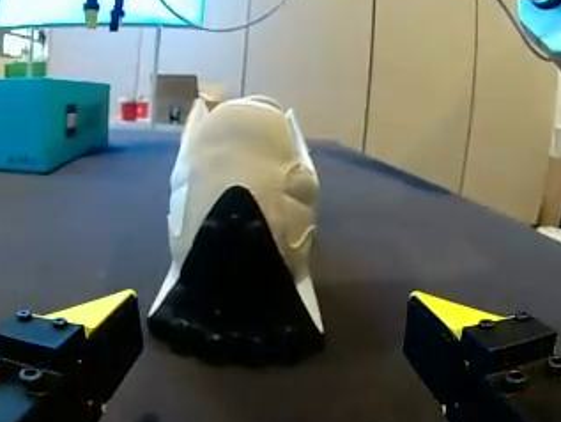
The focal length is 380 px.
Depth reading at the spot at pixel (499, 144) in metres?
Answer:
Depth: 2.40 m.
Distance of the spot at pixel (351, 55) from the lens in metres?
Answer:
2.19 m, roughly.
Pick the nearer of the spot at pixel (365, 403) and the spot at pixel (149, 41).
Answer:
Should be the spot at pixel (365, 403).
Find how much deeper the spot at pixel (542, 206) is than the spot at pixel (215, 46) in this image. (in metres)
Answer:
Roughly 0.34 m farther from the camera.
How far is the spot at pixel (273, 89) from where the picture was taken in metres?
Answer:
Around 2.26 m.
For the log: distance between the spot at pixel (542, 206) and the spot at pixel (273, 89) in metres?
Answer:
Close to 2.33 m.
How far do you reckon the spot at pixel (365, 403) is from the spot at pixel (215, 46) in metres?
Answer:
About 2.36 m.
